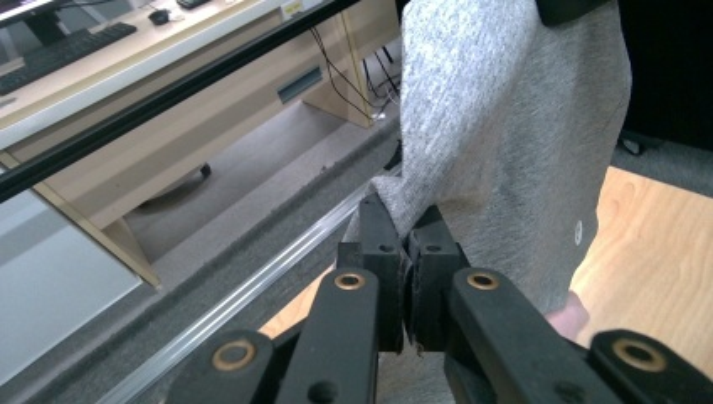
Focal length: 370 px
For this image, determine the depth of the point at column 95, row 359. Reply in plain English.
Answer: It's 4.0 ft away.
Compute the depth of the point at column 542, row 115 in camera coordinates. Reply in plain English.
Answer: I'd say 0.5 ft.
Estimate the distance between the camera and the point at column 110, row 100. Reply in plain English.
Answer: 3.4 ft, roughly.
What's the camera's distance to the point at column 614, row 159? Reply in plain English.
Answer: It's 4.3 ft away.
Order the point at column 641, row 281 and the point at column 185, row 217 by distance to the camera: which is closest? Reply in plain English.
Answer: The point at column 641, row 281.
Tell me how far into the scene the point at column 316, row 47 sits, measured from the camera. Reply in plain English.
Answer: Its depth is about 4.7 ft.
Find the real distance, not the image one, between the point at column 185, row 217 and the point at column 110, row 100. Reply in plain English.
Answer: Estimated: 2.3 ft.
